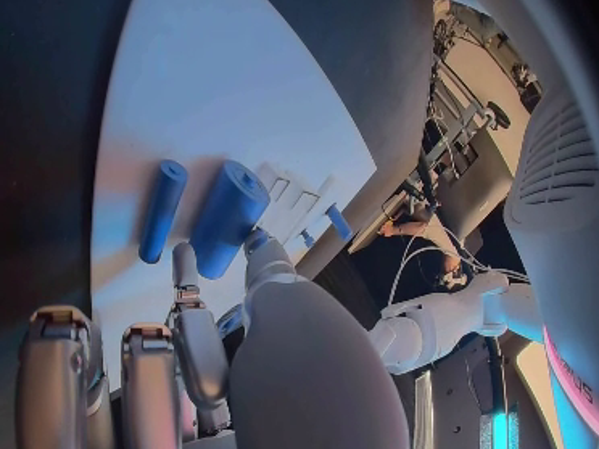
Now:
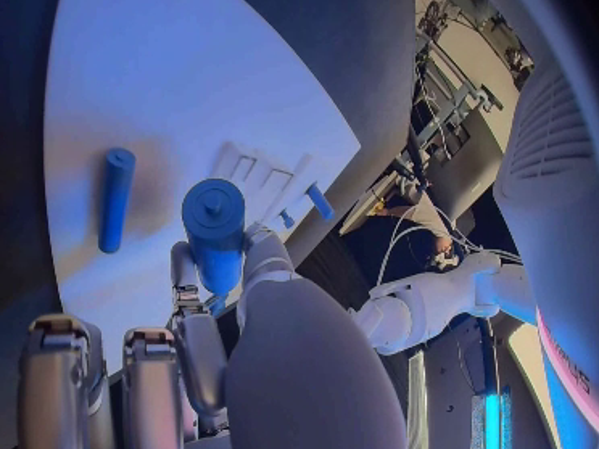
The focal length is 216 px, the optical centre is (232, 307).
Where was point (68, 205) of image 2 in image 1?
[114, 211]
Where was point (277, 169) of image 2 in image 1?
[307, 191]
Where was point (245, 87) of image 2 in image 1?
[285, 113]
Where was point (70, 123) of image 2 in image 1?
[127, 129]
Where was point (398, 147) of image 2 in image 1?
[409, 167]
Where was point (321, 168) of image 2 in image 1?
[341, 189]
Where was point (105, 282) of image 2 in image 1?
[137, 292]
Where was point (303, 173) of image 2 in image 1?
[326, 194]
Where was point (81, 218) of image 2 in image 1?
[124, 226]
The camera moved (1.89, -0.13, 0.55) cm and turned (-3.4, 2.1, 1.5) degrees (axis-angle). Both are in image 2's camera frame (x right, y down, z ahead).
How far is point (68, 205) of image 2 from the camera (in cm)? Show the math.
In image 1: (114, 211)
Lens distortion: too large to triangulate
Estimated depth ≈ 8.7 cm
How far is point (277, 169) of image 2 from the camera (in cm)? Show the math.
In image 1: (307, 191)
Lens distortion: too large to triangulate
Estimated depth ≈ 16.0 cm
